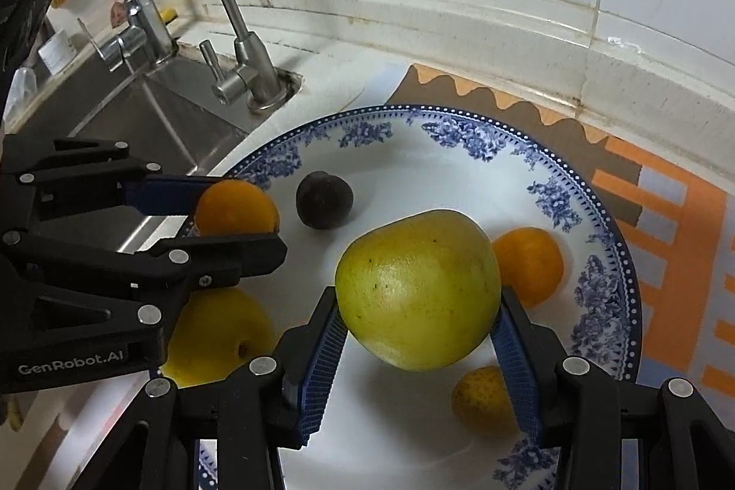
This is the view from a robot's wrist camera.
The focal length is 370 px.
[request] Shifting the curved steel faucet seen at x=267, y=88 which way, right or left in the camera view, would widen the horizontal gap between it and the small dull yellow fruit seen at x=481, y=398?
[reply] left
[request] If you swept your eyes down from the top edge of the picture, which of the small dull yellow fruit seen at x=481, y=398 or the large green fruit seen at x=417, y=284 would you come to first?
[reply] the large green fruit
[request] If you ran a tape measure from the lens to each object, which of the curved steel faucet or the large green fruit seen at x=417, y=284 would give the larger reading?
[reply] the curved steel faucet
[request] If the image were flipped top-to-bottom, would the large green fruit seen at x=417, y=284 lie to the right or left of the curved steel faucet?
[reply] right
